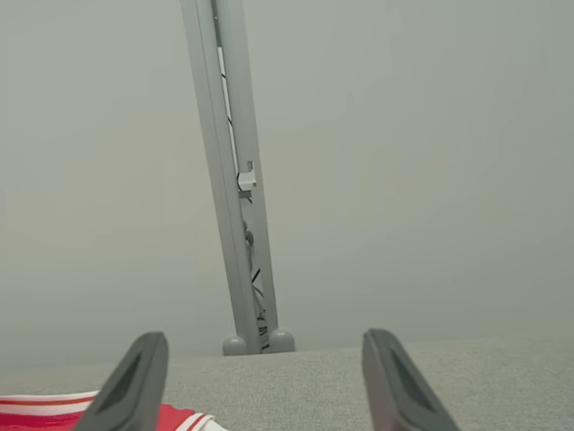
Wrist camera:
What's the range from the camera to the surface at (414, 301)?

713 millimetres.

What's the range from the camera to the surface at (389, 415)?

81 millimetres.

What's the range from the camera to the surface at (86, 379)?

412 millimetres.

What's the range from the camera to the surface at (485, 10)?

621 millimetres.

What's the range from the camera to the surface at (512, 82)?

639 millimetres.

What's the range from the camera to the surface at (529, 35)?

625 millimetres.

